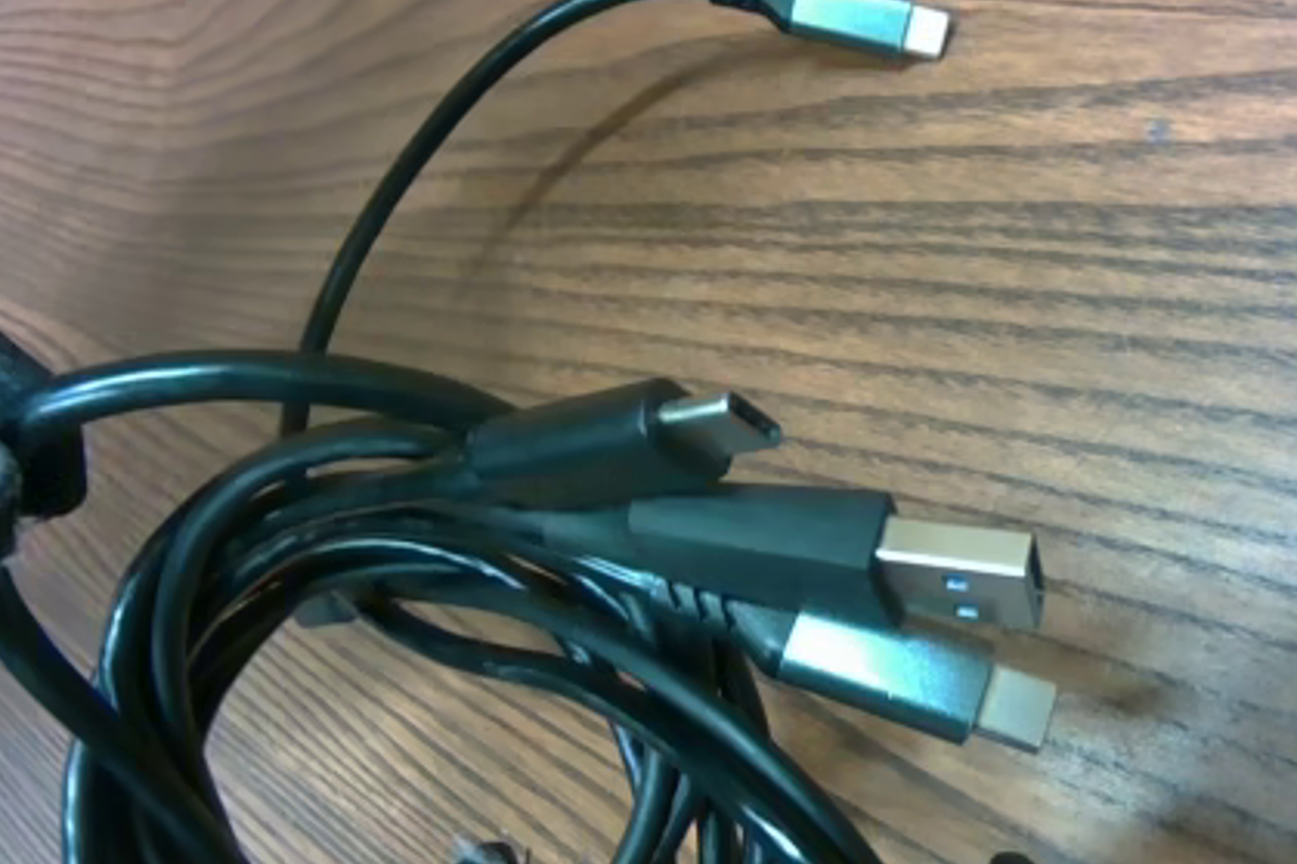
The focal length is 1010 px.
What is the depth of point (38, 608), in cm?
29.4
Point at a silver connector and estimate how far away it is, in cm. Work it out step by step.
Location: (961, 571)
Opposite edges: (879, 563), (1041, 582)
Apparent size = sqrt((1041 - 879)**2 + (582 - 563)**2) = 163 px
Real size ~ 1.4 cm
Depth = focal length * real size / apparent size = 1010 * 1.4 / 163 = 8.7 cm
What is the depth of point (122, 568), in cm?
27.6
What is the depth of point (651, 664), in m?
0.113
